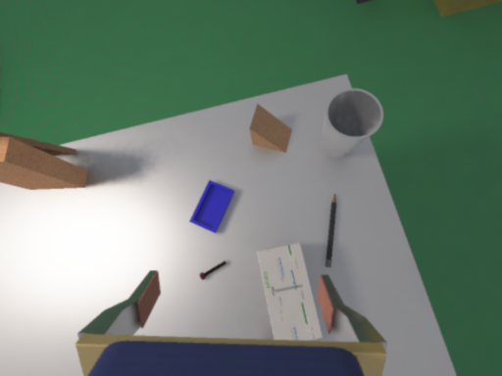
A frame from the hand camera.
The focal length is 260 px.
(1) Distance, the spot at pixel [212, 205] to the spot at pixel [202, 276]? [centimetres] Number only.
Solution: 10.5
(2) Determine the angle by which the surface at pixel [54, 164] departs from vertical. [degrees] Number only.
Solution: 0
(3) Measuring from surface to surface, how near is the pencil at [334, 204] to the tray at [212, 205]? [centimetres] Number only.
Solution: 14.6
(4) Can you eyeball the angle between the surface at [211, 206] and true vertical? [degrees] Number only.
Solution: 90
